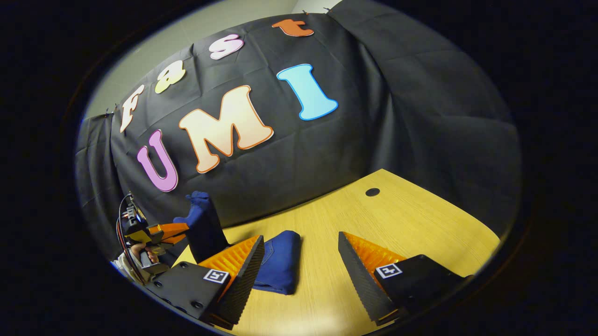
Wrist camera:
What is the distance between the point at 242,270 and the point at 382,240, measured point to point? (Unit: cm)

approximately 36.7 centimetres

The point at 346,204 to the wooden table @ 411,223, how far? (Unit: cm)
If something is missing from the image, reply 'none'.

approximately 27.0 centimetres

